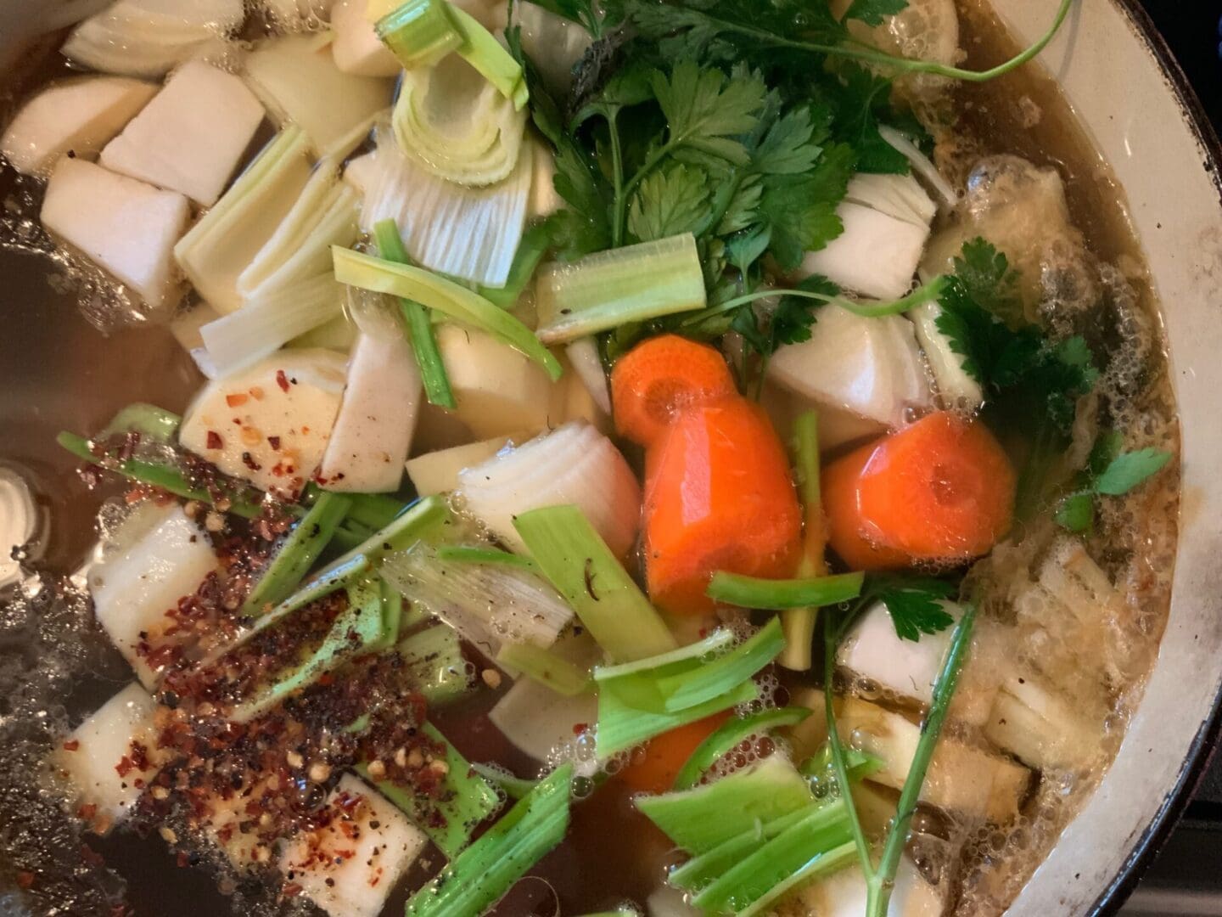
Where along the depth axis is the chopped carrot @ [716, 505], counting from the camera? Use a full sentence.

The image puts the chopped carrot @ [716, 505] at a depth of 0.244 m.

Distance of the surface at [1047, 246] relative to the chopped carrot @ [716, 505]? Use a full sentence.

Measured point to point, the chopped carrot @ [716, 505] and the surface at [1047, 246] are 0.091 m apart.

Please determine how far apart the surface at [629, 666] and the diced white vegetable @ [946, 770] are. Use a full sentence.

The surface at [629, 666] and the diced white vegetable @ [946, 770] are 0.065 m apart.

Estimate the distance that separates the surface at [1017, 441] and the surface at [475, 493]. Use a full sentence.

From the surface at [1017, 441] to the surface at [475, 493] it is 0.112 m.

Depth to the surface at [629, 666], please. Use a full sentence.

From where the picture was taken, the surface at [629, 666] is about 0.246 m away.

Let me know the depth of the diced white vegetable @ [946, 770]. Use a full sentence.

The camera is separated from the diced white vegetable @ [946, 770] by 0.247 m.

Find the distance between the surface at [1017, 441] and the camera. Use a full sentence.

In this image, the depth of the surface at [1017, 441] is roughly 0.262 m.

